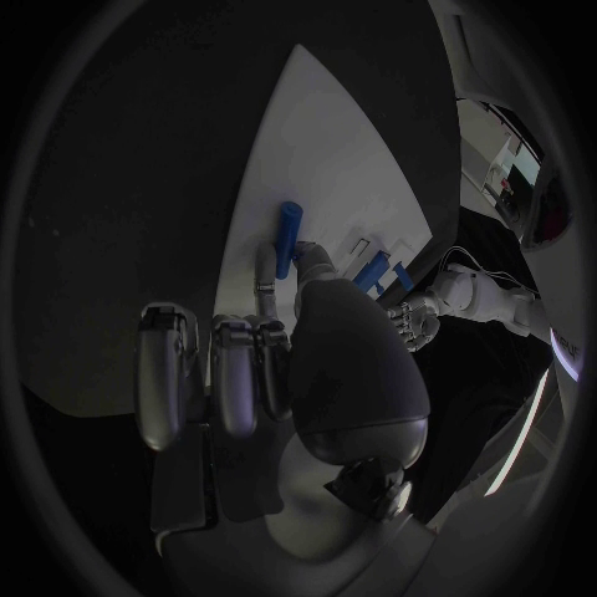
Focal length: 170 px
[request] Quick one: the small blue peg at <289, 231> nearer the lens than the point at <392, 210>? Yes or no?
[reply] yes
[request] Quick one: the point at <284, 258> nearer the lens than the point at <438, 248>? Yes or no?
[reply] yes
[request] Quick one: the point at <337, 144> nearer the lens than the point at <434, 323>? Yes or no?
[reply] yes
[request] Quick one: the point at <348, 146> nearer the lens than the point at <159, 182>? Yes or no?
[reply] no
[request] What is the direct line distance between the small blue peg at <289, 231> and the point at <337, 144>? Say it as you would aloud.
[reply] fifty-six millimetres
